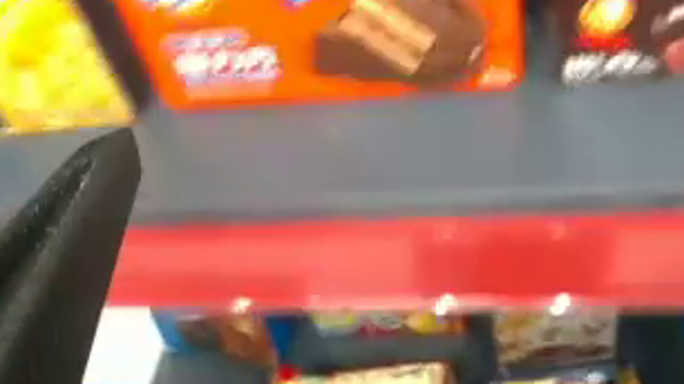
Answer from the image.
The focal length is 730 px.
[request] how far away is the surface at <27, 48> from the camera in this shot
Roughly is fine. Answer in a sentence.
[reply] In this image, the depth of the surface at <27, 48> is roughly 0.38 m.
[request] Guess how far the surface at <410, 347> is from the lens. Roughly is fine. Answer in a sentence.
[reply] By my estimate, the surface at <410, 347> is 0.74 m from the camera.
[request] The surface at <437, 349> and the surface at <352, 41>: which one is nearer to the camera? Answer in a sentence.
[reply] Comparing the surface at <437, 349> and the surface at <352, 41>, the smaller distance from the camera belongs to the surface at <352, 41>.
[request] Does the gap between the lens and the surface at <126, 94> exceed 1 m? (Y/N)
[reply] N
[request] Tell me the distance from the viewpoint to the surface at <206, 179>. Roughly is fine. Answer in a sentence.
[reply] Seen from the camera, the surface at <206, 179> lies at a depth of 0.36 m.
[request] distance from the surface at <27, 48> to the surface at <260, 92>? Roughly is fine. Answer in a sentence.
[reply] The actual distance between the surface at <27, 48> and the surface at <260, 92> is close to 0.12 m.
